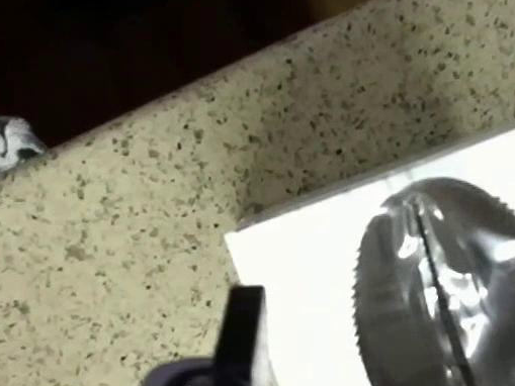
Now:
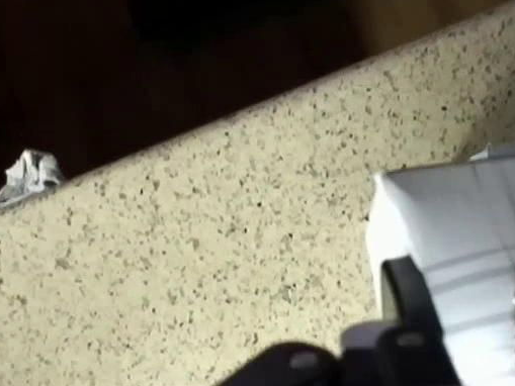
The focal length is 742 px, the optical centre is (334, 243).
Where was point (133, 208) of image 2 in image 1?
[168, 169]
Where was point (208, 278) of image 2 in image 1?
hidden
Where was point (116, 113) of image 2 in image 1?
[30, 97]
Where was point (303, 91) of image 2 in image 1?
[383, 0]
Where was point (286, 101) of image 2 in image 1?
[363, 14]
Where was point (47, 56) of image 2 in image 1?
out of view
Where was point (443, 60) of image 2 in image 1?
out of view
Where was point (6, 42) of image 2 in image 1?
out of view
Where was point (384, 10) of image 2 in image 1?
out of view
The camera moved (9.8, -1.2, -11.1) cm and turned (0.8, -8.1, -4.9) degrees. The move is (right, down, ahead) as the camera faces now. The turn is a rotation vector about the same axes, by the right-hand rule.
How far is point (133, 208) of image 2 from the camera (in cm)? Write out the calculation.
In image 1: (168, 169)
Lens distortion: small
With the camera's turn undone = (168, 169) rotated by (-0.8, 8.1, 4.9) degrees = (282, 172)
Parallax in x = 282 - 133 = 149 px
Pixels from centre = 282 - 334 = -52 px
Depth = (focal length * move right - pixels from centre * move ahead) / parallax = (742 * 9.8 - (-52) * (-11.1)) / 149 = (7271.6 - 577.2) / 149 = 6694.4 / 149 = 44.9 cm
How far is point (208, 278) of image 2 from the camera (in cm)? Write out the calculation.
In image 1: hidden, so can't triangulate
Estimated depth ~ 45.0 cm
